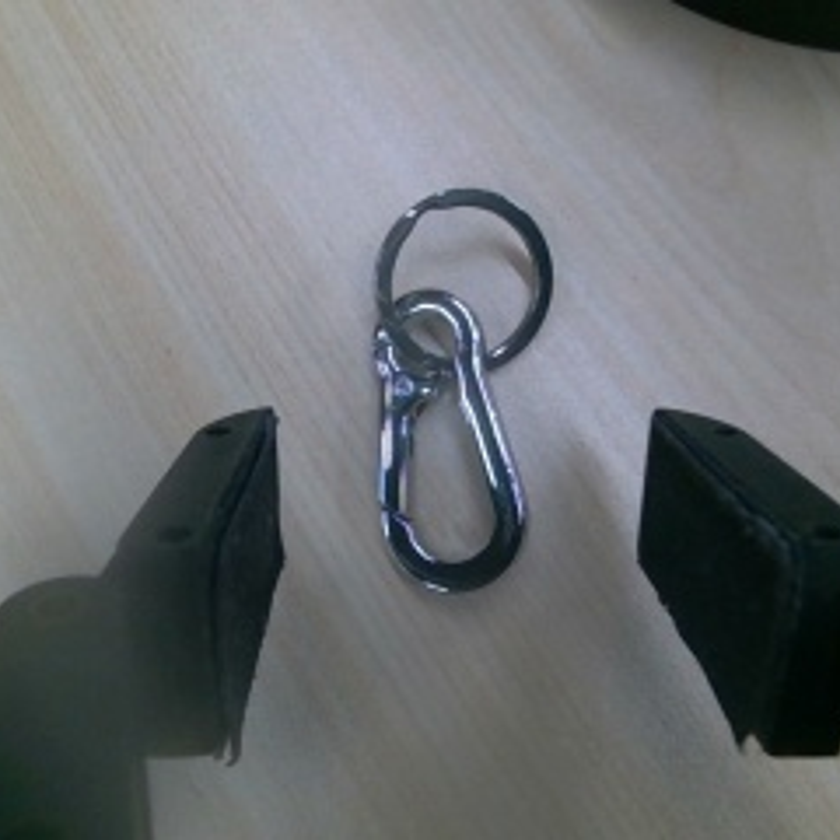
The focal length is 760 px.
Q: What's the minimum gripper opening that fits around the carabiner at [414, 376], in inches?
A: Approx. 0.8 inches
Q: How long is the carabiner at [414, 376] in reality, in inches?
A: Approx. 1.9 inches
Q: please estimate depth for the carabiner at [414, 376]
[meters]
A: Approx. 0.129 meters
